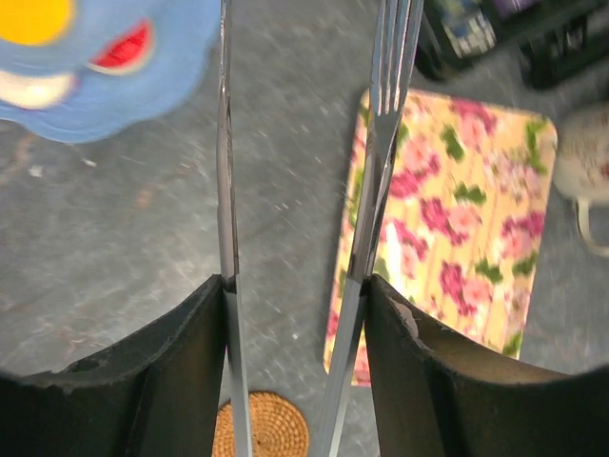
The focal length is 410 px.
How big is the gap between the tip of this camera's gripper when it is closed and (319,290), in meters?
0.273

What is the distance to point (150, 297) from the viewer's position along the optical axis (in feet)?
1.291

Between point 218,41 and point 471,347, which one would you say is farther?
point 218,41

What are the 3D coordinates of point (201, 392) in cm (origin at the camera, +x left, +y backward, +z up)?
(2.5, -9.8, -3.9)

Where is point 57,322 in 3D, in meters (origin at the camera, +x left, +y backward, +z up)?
(0.233, -0.383, -0.088)

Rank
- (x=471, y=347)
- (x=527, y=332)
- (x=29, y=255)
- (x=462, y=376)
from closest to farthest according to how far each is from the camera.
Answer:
1. (x=462, y=376)
2. (x=471, y=347)
3. (x=29, y=255)
4. (x=527, y=332)

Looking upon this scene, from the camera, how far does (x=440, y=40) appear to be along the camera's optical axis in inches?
14.26

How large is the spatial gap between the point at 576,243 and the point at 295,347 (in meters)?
0.331

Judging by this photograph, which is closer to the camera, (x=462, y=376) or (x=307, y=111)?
(x=462, y=376)

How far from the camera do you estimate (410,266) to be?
1.394 ft

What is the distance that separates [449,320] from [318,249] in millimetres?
161

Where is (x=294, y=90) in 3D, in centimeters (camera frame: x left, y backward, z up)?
(1.0, -39.8, 13.3)

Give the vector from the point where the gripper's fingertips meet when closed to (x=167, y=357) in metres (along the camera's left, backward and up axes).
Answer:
(0.023, 0.071, -0.005)

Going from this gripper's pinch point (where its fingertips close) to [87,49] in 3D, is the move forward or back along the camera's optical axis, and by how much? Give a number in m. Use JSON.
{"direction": "forward", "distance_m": 0.119}

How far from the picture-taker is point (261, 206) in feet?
1.319

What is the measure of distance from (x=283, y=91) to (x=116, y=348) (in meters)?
0.349

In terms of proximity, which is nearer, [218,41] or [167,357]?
[167,357]

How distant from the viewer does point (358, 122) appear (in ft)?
1.337

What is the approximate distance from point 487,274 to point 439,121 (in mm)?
170

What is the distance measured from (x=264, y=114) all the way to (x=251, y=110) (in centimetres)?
1.2

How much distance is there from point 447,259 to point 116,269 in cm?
33.0

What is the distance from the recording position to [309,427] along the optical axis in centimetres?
42.8

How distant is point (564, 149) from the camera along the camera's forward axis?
42.0 cm

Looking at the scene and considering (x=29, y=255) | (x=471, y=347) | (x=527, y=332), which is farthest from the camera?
(x=527, y=332)

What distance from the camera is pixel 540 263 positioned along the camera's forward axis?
0.452 metres

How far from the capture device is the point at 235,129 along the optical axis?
39.2cm

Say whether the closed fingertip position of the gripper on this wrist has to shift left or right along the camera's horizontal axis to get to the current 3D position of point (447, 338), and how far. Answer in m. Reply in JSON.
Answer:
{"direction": "right", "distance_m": 0.034}
